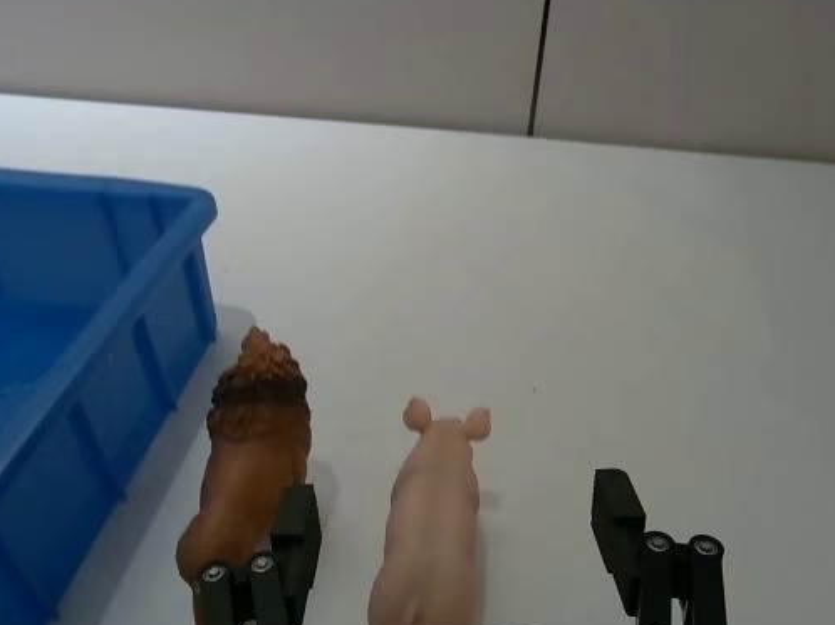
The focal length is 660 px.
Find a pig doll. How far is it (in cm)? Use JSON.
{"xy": [426, 590], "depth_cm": 18.5}
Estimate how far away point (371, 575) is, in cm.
23.6
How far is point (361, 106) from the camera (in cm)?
53.4
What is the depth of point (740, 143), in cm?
51.7
